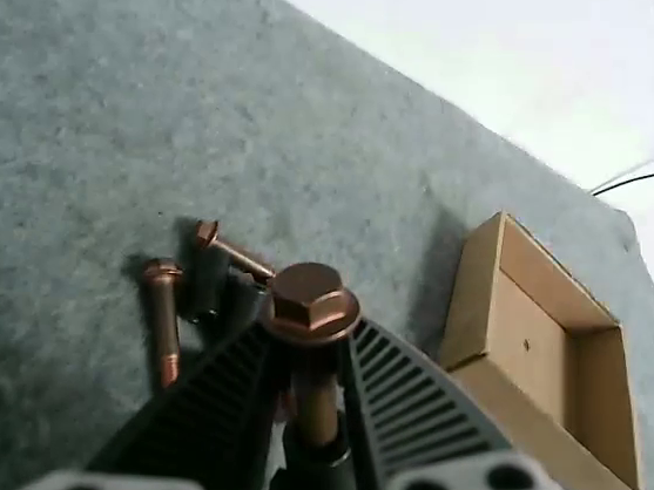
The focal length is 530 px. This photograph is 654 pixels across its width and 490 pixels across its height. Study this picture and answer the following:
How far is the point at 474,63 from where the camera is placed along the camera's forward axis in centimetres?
55.2

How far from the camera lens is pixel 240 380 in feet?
0.346

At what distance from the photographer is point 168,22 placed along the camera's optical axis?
35.2 centimetres

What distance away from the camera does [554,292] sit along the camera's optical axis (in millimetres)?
451

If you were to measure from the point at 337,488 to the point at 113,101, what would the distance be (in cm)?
23.9

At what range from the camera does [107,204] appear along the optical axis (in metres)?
0.251

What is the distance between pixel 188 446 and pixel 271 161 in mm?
270

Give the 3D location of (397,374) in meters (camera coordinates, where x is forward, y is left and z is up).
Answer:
(0.104, -0.014, -0.026)

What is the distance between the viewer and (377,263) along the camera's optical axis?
0.355 meters

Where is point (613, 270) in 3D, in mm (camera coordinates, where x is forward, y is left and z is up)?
(629, -339, -30)

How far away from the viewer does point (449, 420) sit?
0.092 metres

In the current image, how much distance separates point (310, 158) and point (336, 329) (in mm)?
266

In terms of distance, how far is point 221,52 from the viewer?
0.370 m

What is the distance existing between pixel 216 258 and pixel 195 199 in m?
0.047

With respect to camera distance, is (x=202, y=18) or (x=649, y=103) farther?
(x=649, y=103)

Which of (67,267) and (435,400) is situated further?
(67,267)

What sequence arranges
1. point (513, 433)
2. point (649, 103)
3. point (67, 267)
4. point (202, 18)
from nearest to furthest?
1. point (67, 267)
2. point (513, 433)
3. point (202, 18)
4. point (649, 103)

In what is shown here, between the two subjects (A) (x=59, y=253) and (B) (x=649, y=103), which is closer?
(A) (x=59, y=253)

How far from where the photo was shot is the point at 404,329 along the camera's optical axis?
0.335m

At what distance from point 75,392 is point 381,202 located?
10.00 inches

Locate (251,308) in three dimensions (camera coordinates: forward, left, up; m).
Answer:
(0.241, 0.034, -0.029)

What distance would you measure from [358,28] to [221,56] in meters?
0.185

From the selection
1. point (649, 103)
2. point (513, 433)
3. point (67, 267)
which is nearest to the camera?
point (67, 267)
